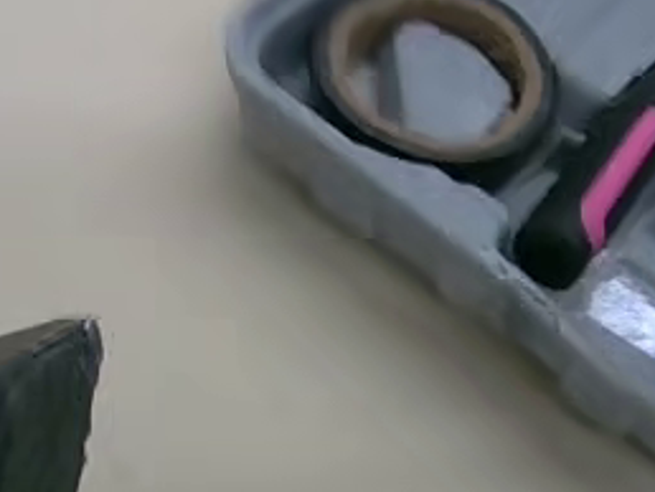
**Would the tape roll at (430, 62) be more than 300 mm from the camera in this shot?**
Nope.

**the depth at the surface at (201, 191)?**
182 mm.

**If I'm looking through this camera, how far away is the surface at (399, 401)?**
158 mm.

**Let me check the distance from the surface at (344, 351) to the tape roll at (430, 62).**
57 mm.

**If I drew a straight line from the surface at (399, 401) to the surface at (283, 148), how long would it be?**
50 mm.

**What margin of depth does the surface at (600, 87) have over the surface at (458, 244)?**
26 mm.

